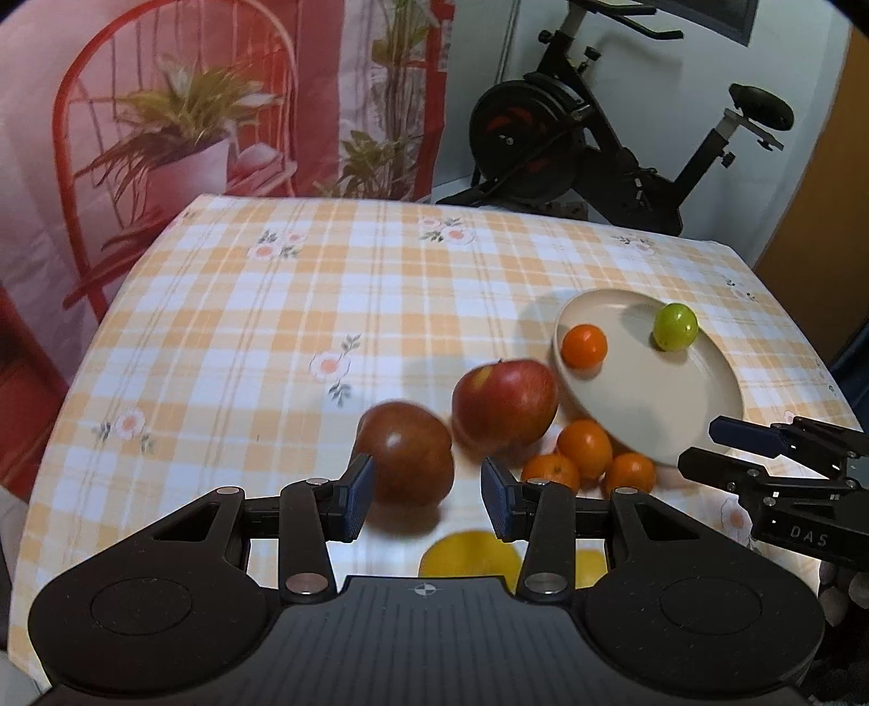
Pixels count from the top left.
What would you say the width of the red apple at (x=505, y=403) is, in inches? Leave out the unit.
2.7
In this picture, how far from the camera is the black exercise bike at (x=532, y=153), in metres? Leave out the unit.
1.232
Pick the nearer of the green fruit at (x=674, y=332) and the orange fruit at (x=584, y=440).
orange fruit
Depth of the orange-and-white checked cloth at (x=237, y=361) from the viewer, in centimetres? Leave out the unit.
29.4
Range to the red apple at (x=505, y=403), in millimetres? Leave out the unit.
234
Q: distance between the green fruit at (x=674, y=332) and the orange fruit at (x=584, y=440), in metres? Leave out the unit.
0.165
